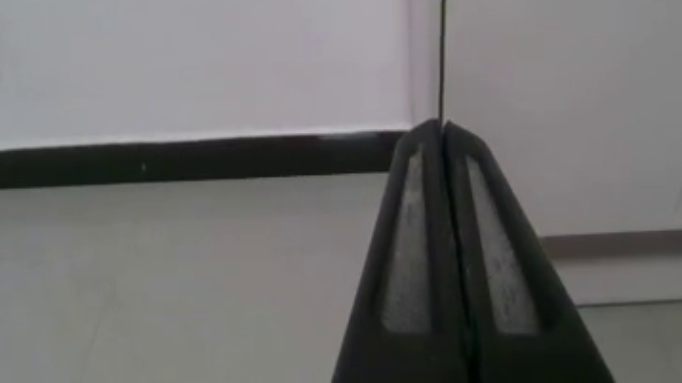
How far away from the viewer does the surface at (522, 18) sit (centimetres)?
51.8
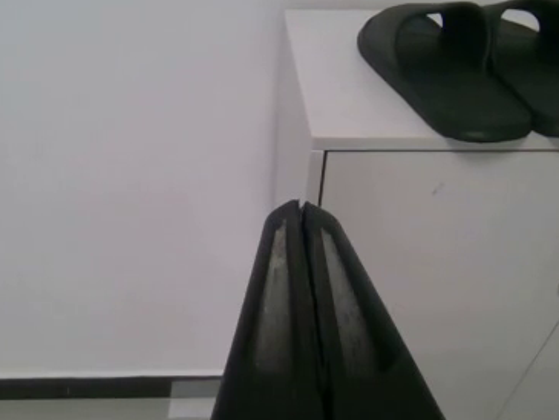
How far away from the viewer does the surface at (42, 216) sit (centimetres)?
76.1
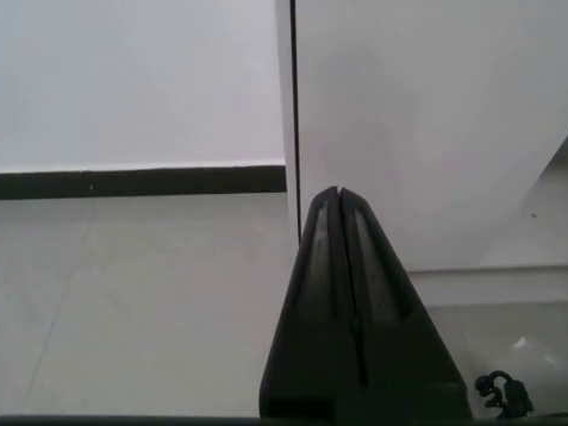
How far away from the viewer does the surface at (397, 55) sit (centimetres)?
30.4
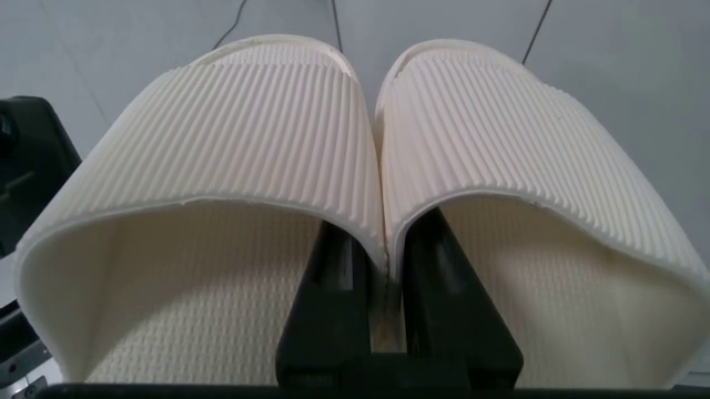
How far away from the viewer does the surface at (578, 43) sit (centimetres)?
24.4
